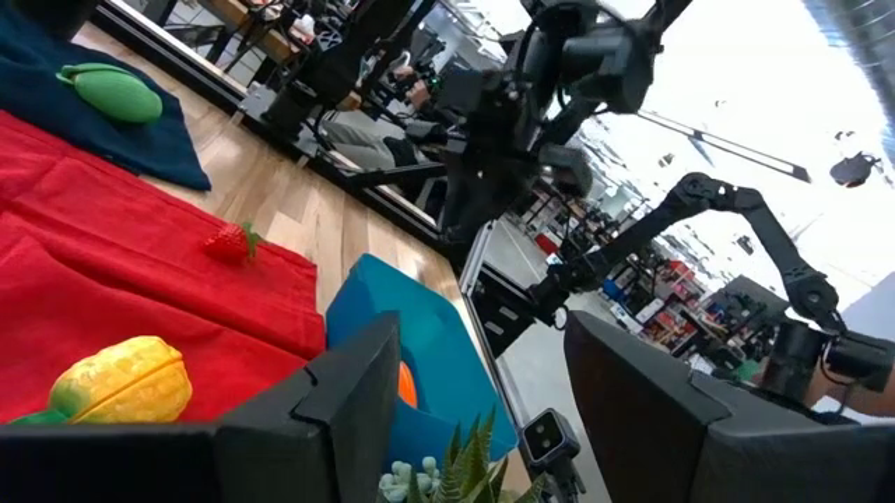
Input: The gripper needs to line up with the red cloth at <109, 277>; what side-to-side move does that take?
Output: It's 8.9 in left.
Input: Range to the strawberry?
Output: Maybe 15.2 in.
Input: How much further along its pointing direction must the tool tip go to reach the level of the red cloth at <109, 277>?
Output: Roughly 6.5 in ahead of the tips.
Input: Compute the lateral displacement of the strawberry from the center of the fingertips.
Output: 7.8 in left to line up with the strawberry.
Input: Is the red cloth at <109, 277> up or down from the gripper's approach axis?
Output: The gripper should go down.
